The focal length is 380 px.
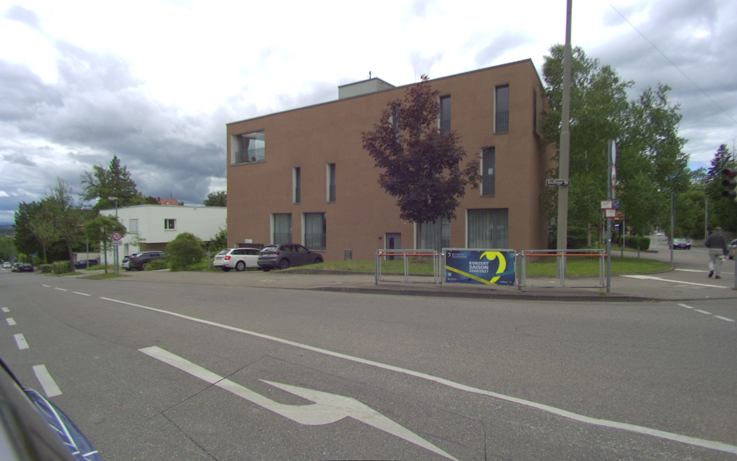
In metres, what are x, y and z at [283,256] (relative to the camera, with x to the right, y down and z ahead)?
(-4.36, 1.44, 21.06)

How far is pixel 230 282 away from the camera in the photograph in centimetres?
1771

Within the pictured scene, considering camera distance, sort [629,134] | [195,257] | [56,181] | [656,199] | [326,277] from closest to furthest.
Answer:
[326,277]
[656,199]
[629,134]
[195,257]
[56,181]

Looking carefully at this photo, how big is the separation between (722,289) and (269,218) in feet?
82.8

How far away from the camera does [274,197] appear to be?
28672mm

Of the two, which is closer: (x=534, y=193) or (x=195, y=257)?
(x=534, y=193)

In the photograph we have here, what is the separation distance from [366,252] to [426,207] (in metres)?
9.07

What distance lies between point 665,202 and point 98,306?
22260 mm

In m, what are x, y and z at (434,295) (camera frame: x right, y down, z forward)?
(1.92, 1.73, 10.27)

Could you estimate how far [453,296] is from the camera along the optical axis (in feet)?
32.9

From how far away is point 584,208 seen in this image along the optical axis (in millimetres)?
18486

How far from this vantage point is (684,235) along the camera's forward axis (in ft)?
256

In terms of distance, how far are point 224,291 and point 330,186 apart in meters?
13.7

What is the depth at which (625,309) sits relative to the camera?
7.87 m

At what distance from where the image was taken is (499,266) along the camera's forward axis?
10.1 meters

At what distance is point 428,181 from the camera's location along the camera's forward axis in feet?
51.1

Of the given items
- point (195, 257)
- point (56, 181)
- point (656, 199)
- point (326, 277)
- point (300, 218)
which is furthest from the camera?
point (56, 181)

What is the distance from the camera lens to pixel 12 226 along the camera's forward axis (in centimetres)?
6311

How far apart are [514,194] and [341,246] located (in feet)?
36.8

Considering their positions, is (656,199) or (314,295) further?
(656,199)

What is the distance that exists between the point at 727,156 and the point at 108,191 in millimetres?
123178

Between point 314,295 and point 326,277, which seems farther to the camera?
point 326,277

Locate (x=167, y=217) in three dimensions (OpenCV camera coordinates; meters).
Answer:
(-25.15, -1.44, 49.25)
